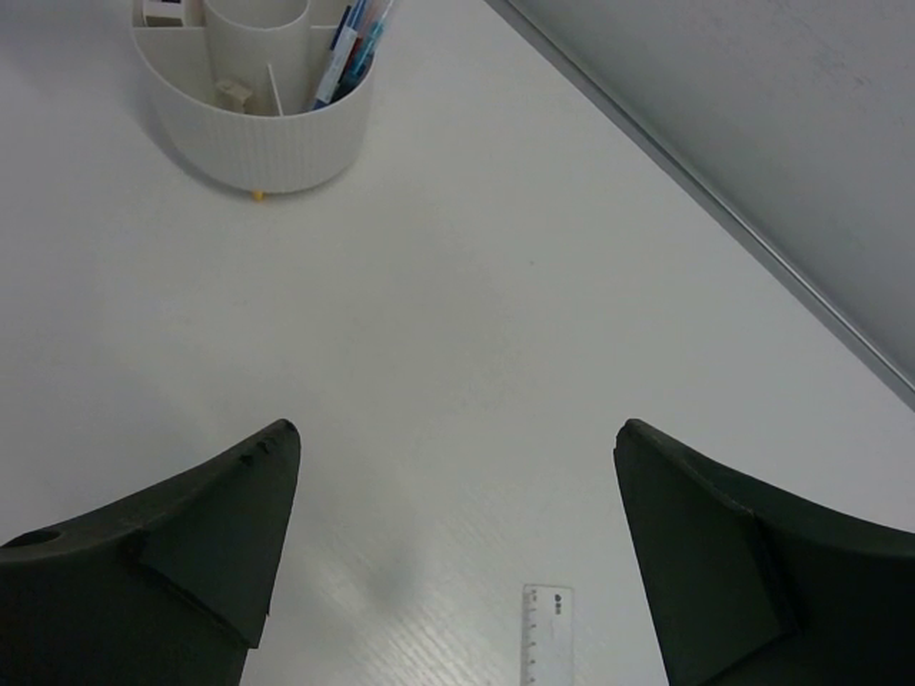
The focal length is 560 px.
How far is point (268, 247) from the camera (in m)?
0.400
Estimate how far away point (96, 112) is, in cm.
40.5
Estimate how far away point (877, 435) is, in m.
0.476
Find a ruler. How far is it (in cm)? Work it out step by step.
Pixel: (548, 653)
Edges: (522, 635), (572, 635)
Apparent size = 572 - 522 = 50 px
Physical size ≈ 3.3 cm
Distance from the camera = focal length · physical size / apparent size = 560 · 3.3 / 50 = 37.0 cm
